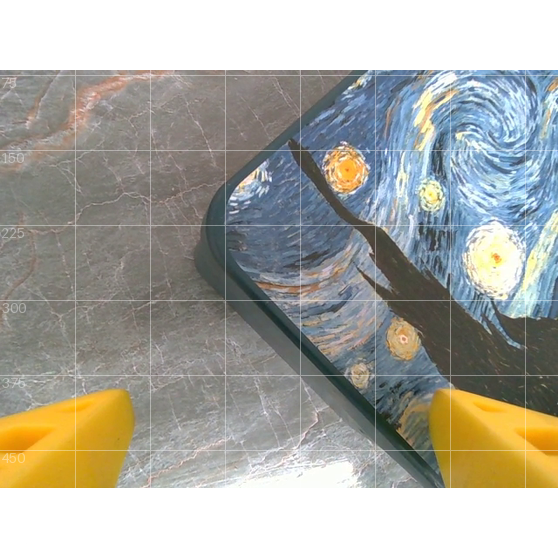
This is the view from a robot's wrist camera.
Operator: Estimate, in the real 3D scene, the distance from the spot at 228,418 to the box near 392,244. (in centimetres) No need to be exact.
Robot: 11 cm
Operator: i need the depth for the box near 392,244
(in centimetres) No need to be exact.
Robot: 9 cm
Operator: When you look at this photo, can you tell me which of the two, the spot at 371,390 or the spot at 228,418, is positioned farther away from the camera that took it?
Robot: the spot at 228,418
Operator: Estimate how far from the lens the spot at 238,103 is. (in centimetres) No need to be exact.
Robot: 16 cm
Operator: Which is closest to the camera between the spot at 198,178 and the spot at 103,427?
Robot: the spot at 103,427
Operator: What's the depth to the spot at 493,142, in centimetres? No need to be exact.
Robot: 10 cm
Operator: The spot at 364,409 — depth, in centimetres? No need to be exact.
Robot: 9 cm
